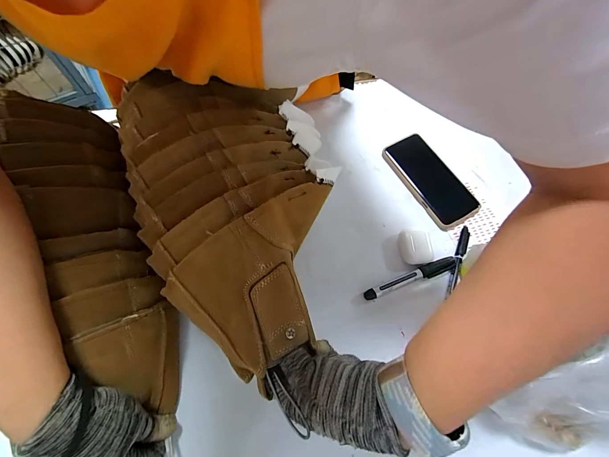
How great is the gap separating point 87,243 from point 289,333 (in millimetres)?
212

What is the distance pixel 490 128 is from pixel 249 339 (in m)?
0.23

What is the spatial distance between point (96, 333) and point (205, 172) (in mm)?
179

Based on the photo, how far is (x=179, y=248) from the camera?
0.26 metres

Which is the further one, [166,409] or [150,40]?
[166,409]

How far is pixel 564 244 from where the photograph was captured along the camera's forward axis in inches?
6.05

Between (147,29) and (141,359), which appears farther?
(141,359)

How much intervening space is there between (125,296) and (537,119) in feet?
1.13

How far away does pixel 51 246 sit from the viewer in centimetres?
26.0

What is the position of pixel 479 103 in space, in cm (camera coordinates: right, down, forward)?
(9.2, -6.6, 15.5)

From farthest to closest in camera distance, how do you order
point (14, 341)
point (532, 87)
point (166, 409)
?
point (166, 409) > point (14, 341) > point (532, 87)

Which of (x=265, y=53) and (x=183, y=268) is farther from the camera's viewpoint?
(x=183, y=268)

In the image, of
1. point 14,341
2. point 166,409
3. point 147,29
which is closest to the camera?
point 147,29

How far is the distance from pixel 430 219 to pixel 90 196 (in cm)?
43.8

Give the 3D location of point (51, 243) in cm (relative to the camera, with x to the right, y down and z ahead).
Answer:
(-22.6, 1.3, 26.1)

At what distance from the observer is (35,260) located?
0.775 feet

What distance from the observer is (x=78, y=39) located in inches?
6.89

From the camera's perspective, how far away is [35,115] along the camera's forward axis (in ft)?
0.97

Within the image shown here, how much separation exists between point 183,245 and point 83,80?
151.5cm

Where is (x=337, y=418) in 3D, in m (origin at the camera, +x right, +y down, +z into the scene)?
(0.024, 0.136, 0.209)

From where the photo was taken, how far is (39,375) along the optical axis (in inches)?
8.54

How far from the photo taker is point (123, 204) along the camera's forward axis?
31.8 centimetres

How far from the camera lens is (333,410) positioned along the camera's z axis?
0.21 meters
